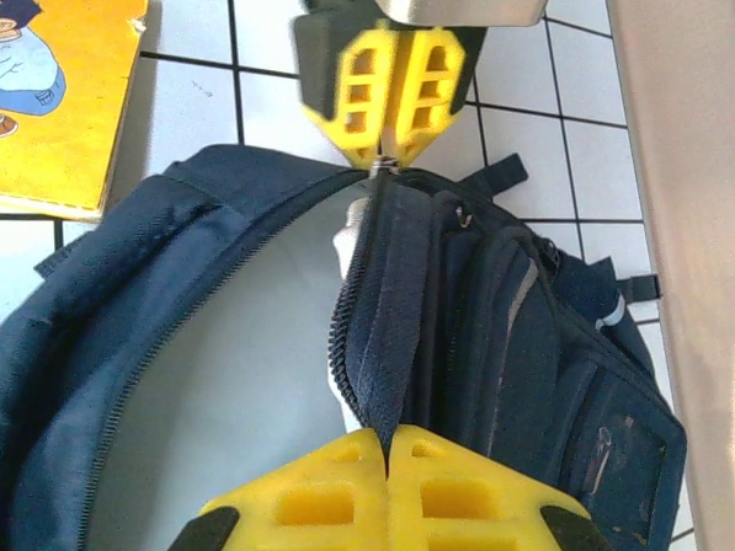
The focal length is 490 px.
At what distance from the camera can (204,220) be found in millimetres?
165

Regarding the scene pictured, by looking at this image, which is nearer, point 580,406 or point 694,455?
point 580,406

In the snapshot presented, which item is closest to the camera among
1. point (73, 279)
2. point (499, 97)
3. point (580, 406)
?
point (73, 279)

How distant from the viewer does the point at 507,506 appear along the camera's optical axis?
6.3 cm

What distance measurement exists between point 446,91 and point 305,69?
0.055m

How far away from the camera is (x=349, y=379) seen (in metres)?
0.095

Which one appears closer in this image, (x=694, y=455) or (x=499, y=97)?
(x=499, y=97)

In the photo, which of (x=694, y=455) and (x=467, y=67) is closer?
(x=467, y=67)

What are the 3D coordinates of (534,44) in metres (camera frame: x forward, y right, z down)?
(0.450, 0.157, -0.216)

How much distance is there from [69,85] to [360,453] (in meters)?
0.265

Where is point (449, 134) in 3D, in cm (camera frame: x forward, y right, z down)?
(38.8, 6.6, -11.3)

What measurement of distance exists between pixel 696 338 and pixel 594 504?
0.872 feet

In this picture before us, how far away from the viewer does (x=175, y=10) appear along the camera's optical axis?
0.301 metres

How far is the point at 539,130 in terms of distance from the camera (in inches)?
17.17

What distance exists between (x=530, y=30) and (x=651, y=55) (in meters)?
0.163

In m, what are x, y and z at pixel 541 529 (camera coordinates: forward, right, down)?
(0.057, 0.021, 0.030)

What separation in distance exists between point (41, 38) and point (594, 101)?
458 mm

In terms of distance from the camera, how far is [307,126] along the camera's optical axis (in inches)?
13.00

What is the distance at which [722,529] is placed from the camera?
18.29 inches

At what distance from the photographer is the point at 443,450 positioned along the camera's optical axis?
0.258 ft

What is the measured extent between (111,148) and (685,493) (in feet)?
1.832

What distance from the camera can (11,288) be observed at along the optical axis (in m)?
0.244

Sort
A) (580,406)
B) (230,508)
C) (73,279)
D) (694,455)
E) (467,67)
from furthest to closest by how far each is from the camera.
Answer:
(694,455), (580,406), (467,67), (73,279), (230,508)
